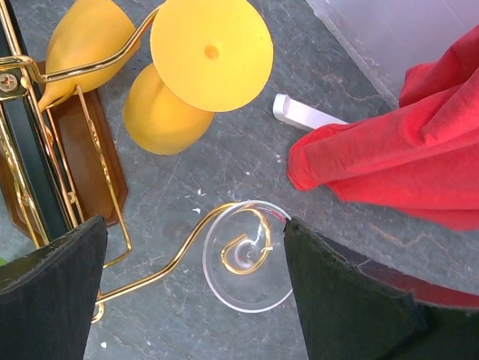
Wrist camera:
Query: How big is the sideways gap from the hand to the small screw, and which way?
A) right 3 inches B) left 3 inches
Result: B
Query: Approach-axis distance from fingertips to the small screw, please.
A) 2 inches B) 3 inches
Result: A
Query: Check the distance from my fingertips to the red cloth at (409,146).
A) 9 inches B) 15 inches C) 39 inches D) 24 inches
Result: A
